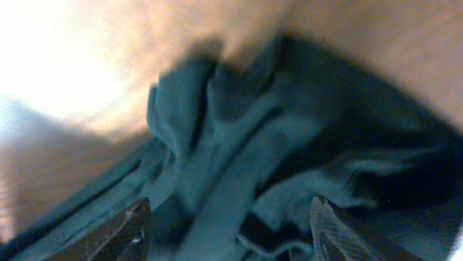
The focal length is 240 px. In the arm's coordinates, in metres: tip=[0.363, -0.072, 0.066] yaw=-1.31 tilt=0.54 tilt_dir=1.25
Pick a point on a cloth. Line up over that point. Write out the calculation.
Cloth: pixel (291, 131)
Where the gripper would land: (280, 164)
Error right in the picture ≈ 0.006 m
Error up in the picture ≈ 0.024 m
Picture right, in the arm's axes = (cos(yaw), sin(yaw)) = (cos(-1.31), sin(-1.31)) = (0.258, -0.966)
Picture up, in the arm's axes = (-sin(yaw), cos(yaw)) = (0.966, 0.258)
Move = error right × picture right + error up × picture up = 0.006 × (0.258, -0.966) + 0.024 × (0.966, 0.258) = (0.025, 0.000) m
New position = tip + move = (0.363, -0.072) + (0.025, 0.000) = (0.388, -0.072) m
Length of the move = √(0.025² + 0.000²) = 0.025 m
Lined up already (within 0.02 m)? 0.025 ≥ 0.02, so no
